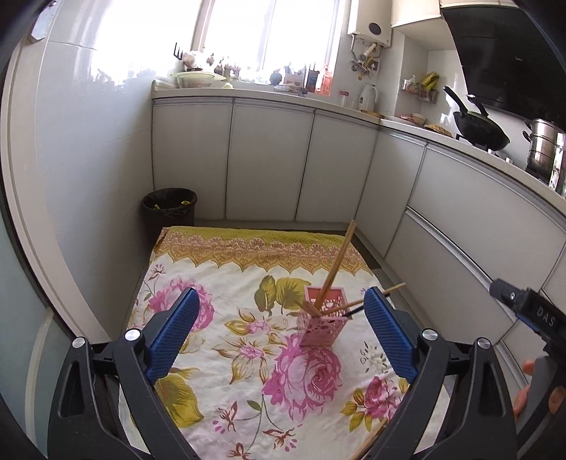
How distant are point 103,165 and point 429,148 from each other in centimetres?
123.6

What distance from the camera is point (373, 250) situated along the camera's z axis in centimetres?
122.2

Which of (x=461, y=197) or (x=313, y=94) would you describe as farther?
(x=313, y=94)

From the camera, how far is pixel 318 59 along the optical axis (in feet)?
4.33

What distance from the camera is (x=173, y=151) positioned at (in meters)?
0.93

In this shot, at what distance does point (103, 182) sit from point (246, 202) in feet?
2.50

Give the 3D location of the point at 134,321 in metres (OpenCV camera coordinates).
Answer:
(-0.303, 0.184, 0.343)

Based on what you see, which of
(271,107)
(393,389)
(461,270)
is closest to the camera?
(393,389)

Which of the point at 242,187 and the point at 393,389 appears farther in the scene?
the point at 242,187

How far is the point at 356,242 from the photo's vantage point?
1353mm

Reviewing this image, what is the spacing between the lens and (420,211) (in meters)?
0.84

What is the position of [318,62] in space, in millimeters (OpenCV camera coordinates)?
(279, -1334, 1324)

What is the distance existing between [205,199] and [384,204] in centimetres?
96.3

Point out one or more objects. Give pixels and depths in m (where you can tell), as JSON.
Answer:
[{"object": "pink perforated utensil holder", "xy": [322, 321], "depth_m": 0.341}, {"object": "steel pot", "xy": [545, 148]}, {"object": "black waste bin", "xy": [169, 208]}, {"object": "floral cloth", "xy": [248, 372], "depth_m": 0.318}, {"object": "wok", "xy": [481, 131]}]

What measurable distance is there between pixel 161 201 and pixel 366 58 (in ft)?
5.72

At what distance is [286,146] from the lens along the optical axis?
1047 mm

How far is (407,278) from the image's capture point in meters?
0.90

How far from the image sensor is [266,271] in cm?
54.8
